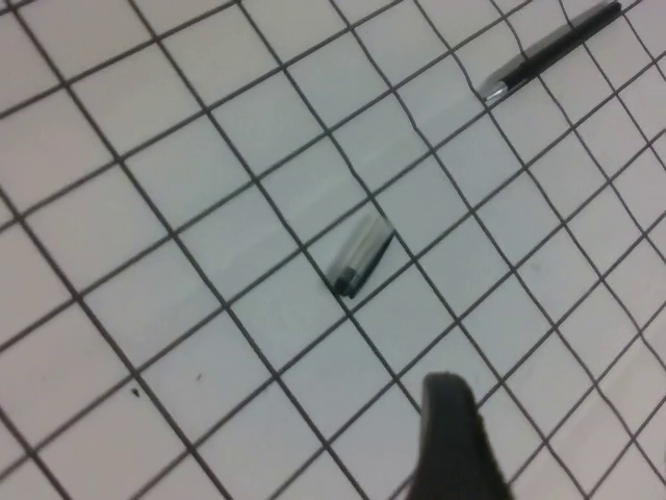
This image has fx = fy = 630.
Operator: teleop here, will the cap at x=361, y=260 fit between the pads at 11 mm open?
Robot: No.
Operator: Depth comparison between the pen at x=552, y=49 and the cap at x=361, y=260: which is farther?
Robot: The pen.
